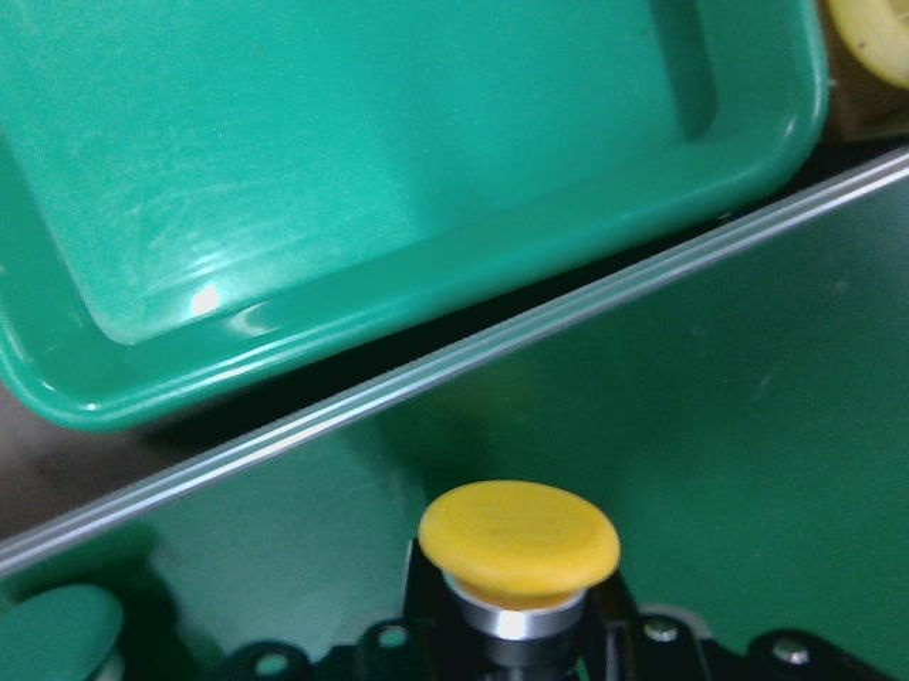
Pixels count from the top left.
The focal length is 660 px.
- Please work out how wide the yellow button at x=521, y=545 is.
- 0.040m
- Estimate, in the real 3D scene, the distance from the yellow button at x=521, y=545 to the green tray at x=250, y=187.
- 0.139m
